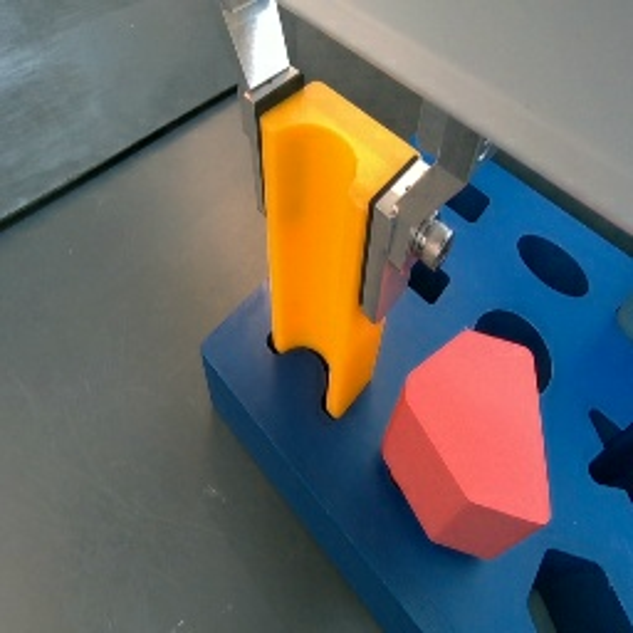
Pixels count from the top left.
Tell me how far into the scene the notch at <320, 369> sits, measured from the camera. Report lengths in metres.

~0.20 metres

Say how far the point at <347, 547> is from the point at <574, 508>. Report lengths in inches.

~4 inches

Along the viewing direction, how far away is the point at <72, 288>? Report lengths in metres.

~0.27 metres

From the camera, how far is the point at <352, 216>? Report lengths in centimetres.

~11 centimetres

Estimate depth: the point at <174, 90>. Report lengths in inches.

~14 inches

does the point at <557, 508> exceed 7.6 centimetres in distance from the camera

Yep

